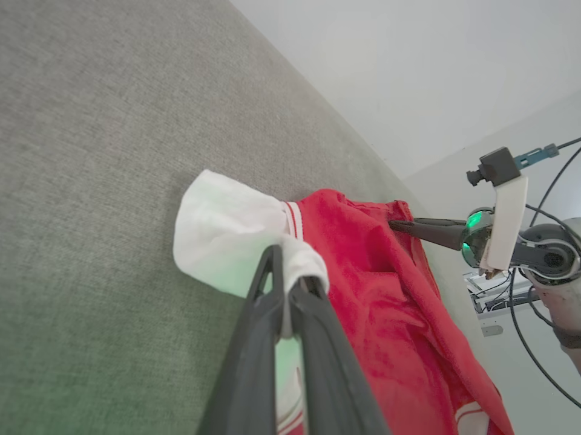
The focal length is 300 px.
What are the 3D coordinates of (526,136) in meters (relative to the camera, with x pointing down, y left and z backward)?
(-0.216, -0.626, -0.788)

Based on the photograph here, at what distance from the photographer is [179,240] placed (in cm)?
13.8

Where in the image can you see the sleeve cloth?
(226,235)

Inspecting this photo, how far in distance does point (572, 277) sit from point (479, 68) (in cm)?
45.2

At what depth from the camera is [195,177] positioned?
163 millimetres

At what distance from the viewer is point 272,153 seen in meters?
0.22

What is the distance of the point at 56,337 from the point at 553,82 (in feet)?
2.80

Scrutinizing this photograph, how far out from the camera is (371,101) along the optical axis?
0.62 m

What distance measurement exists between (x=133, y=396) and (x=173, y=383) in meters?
0.02

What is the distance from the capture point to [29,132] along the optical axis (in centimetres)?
11.3

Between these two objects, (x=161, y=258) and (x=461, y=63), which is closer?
(x=161, y=258)

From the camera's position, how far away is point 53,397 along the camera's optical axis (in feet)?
0.32

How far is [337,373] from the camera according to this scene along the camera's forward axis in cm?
5.9

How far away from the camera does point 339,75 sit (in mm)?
562

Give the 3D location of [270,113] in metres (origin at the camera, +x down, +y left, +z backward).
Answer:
(-0.085, 0.017, -0.240)

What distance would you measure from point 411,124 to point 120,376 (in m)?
0.72

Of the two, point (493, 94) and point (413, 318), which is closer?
point (413, 318)

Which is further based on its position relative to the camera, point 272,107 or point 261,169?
point 272,107
